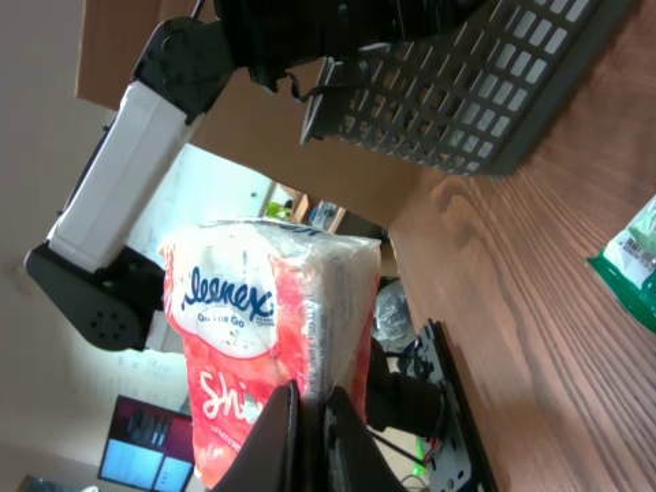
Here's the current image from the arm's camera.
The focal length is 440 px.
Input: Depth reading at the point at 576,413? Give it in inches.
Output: around 14.6 inches
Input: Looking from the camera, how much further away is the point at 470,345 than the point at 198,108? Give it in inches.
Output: around 7.8 inches
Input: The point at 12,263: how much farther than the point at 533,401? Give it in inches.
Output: around 104.1 inches
